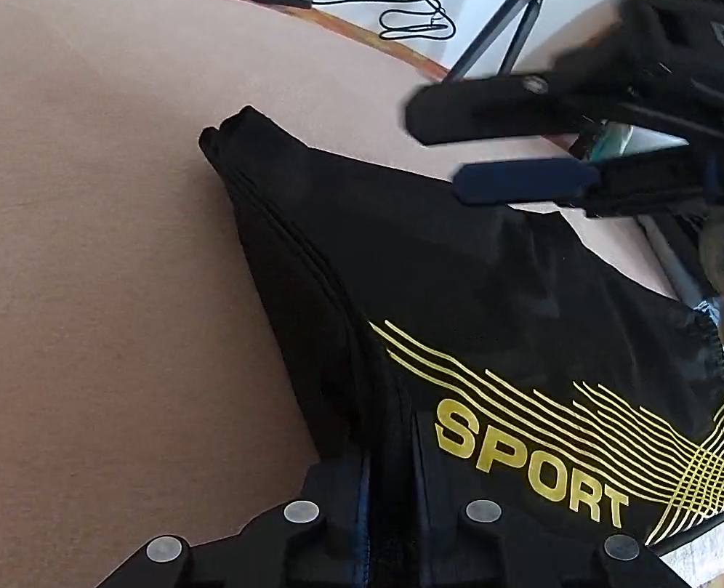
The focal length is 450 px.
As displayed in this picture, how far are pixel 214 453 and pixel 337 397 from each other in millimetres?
45

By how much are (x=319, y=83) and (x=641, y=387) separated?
333 millimetres

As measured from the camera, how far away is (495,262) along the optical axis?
256 millimetres

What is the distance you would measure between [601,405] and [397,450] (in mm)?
175

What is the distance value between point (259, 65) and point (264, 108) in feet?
0.233

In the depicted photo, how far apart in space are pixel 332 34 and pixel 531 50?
300 mm

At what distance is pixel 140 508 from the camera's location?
0.112 meters

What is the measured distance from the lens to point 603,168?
16.8 cm

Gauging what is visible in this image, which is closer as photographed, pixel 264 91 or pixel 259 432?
pixel 259 432

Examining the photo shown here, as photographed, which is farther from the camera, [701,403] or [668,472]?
[701,403]

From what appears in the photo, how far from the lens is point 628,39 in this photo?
3.04 inches

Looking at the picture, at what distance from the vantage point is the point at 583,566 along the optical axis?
0.193ft

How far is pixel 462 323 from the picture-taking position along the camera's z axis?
8.47 inches

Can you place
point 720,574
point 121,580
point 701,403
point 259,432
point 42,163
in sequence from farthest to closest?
point 701,403, point 720,574, point 42,163, point 259,432, point 121,580

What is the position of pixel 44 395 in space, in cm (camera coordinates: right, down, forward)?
(-10.6, 3.2, 11.8)

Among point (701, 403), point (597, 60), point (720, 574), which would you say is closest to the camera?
point (597, 60)

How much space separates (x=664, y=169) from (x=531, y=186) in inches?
2.38

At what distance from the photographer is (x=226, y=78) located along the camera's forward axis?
10.95 inches

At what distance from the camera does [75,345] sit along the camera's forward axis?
13.3 cm

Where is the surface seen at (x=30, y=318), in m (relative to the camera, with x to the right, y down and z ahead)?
(-0.122, 0.008, 0.130)

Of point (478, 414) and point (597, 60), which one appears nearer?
point (597, 60)

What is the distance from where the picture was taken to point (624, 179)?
6.42 inches

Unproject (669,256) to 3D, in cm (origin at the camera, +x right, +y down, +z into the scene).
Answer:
(39.1, -5.2, 47.1)
